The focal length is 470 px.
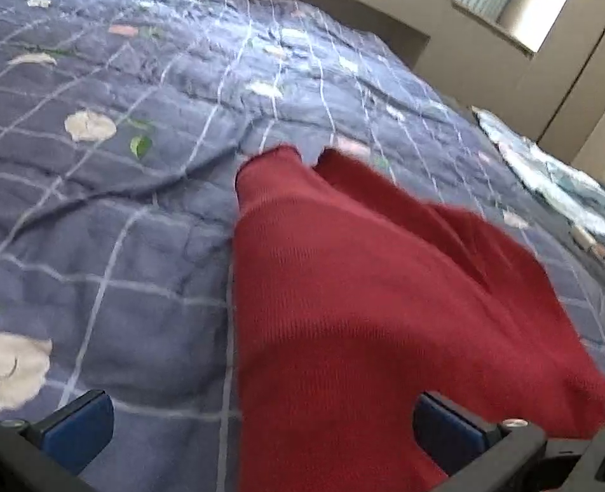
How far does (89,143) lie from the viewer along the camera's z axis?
314mm

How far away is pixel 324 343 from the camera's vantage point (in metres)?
0.149

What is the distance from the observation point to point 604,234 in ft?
3.214

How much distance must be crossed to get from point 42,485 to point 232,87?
531 mm

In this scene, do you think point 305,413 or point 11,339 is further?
point 11,339

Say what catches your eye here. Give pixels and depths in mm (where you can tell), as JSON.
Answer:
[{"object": "dark red knit garment", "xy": [354, 286], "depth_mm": 174}, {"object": "light blue patterned cloth", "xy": [551, 171]}]

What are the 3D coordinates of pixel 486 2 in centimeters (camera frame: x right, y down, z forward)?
(96.9, -126.9, 208.0)

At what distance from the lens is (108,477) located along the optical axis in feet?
0.476

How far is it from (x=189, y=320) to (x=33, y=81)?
0.296 metres

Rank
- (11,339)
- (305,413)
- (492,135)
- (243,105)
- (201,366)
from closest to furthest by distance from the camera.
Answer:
(305,413)
(11,339)
(201,366)
(243,105)
(492,135)

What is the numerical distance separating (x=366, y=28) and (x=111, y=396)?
6.462 ft

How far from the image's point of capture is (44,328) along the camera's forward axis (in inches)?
7.50

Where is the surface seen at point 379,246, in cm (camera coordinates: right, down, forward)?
(3.4, 0.0, 20.8)

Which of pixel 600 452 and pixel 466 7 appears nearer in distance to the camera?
pixel 600 452

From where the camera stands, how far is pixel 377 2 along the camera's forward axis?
5.577 ft

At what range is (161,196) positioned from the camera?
0.305 m

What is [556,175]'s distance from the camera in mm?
1156

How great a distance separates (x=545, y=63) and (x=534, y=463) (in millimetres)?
2259
